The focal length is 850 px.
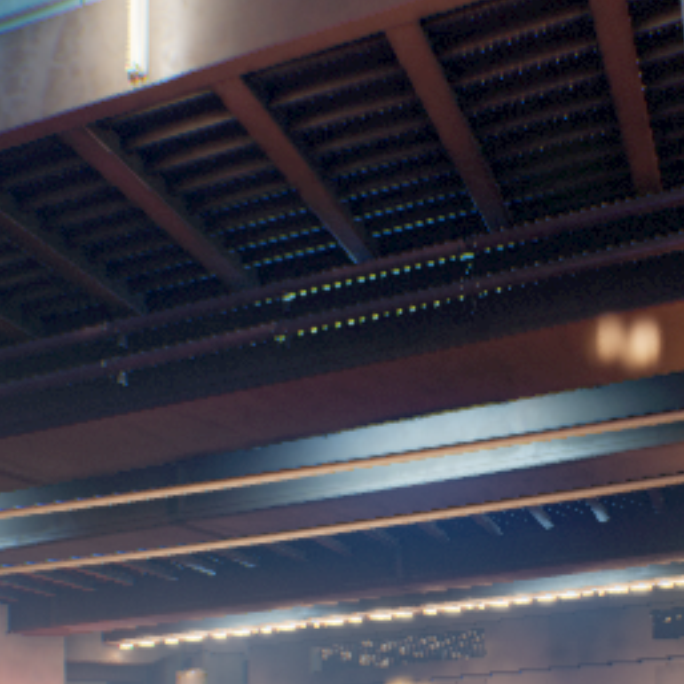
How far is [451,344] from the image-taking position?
34.8 ft

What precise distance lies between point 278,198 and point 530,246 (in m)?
3.03

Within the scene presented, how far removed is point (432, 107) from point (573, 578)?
80.8ft

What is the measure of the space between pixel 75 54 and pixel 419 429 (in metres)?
8.92

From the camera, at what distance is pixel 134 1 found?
9313mm

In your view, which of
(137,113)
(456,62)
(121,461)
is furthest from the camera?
(121,461)

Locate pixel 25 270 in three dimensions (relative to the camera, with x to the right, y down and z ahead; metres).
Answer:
(-3.97, -0.73, 12.58)

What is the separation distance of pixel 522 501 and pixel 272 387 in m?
8.71

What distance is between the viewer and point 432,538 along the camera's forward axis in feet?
89.5

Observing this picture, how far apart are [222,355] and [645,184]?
5830 mm

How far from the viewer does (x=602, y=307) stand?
9.87 metres

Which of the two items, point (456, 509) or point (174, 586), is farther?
point (174, 586)

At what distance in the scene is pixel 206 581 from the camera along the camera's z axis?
100 feet

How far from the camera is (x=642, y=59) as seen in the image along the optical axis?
8.70 metres

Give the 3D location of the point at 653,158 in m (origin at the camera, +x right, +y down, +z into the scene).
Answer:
(3.37, -1.92, 9.38)

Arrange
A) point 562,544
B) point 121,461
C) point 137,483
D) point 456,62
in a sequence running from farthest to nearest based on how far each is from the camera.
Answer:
point 562,544 → point 137,483 → point 121,461 → point 456,62

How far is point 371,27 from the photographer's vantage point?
8286 millimetres

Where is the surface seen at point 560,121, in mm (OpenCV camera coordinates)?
(2384, -2268, 9596)

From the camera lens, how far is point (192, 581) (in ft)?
101

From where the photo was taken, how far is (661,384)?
14.6 metres

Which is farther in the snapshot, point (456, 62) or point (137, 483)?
point (137, 483)

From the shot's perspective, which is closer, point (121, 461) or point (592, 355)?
point (592, 355)

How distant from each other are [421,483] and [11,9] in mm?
9380
